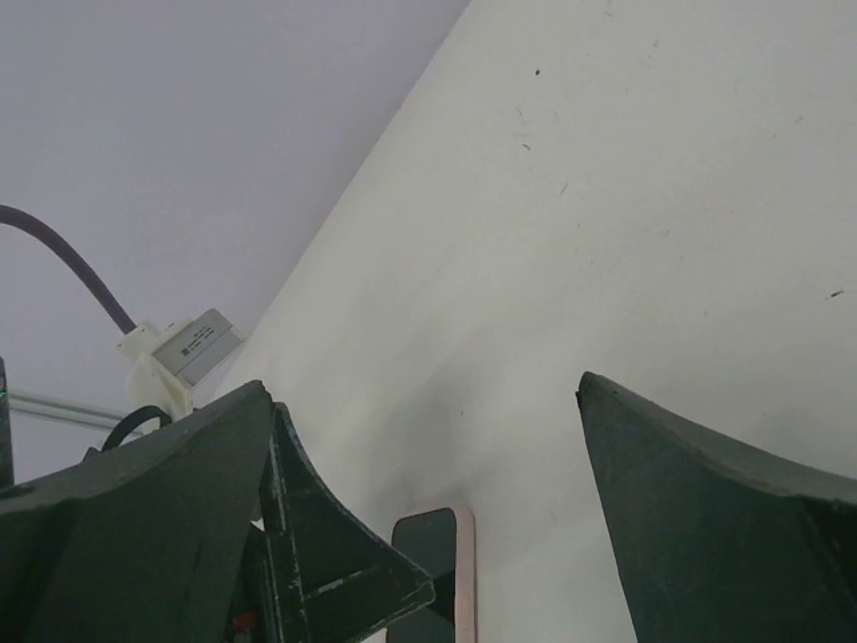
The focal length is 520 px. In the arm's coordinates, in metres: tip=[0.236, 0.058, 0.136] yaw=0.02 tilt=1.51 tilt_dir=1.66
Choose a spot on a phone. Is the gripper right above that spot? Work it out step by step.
Phone: pixel (435, 536)
Where the gripper would land: (674, 476)
Offset right in the image ≈ -0.155 m
Offset up in the image ≈ 0.003 m
Image right, in the arm's axes = (cos(yaw), sin(yaw)) = (cos(0.02), sin(0.02)) = (1.000, 0.020)
Image up, in the arm's axes = (-sin(yaw), cos(yaw)) = (-0.020, 1.000)
Move = offset right × image right + offset up × image up = -0.155 × (1.000, 0.020) + 0.003 × (-0.020, 1.000) = (-0.155, 0.000) m
New position = tip + move = (0.236, 0.058) + (-0.155, 0.000) = (0.081, 0.058) m
Length of the move = √((-0.155)² + 0.000²) = 0.155 m
Lined up (within 0.02 m)? 0.155 ≥ 0.02, so no
